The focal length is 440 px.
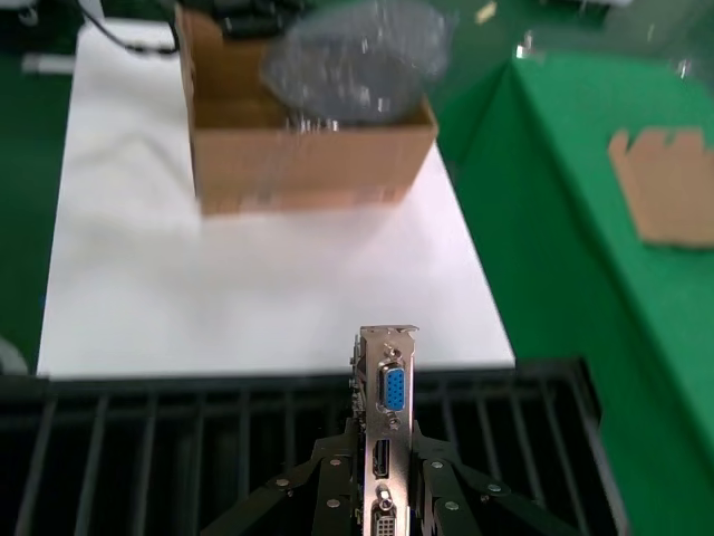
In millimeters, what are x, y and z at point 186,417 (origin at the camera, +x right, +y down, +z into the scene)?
(-151, 128, 382)

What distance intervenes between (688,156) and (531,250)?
390 millimetres

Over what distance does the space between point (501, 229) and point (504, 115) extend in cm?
27.8

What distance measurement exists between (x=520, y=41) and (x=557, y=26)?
0.418 meters

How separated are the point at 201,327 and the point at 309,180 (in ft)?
0.807

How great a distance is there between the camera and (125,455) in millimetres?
369

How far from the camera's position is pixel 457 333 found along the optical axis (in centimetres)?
63.3

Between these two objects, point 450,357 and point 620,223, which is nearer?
point 450,357

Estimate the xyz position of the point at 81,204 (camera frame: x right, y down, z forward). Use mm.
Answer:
(-378, -90, 590)

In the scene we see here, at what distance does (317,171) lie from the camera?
1.979 feet

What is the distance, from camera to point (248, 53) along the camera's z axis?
651mm

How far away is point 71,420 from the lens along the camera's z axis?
35.8 centimetres

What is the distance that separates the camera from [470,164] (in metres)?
1.205

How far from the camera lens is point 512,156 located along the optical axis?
104.9 centimetres

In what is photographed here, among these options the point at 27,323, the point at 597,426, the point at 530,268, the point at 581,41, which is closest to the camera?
the point at 597,426

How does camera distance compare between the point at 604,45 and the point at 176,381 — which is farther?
the point at 604,45

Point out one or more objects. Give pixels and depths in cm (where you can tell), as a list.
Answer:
- packaging (357, 56)
- box (301, 156): 57.3 cm

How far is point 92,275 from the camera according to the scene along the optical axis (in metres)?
0.547
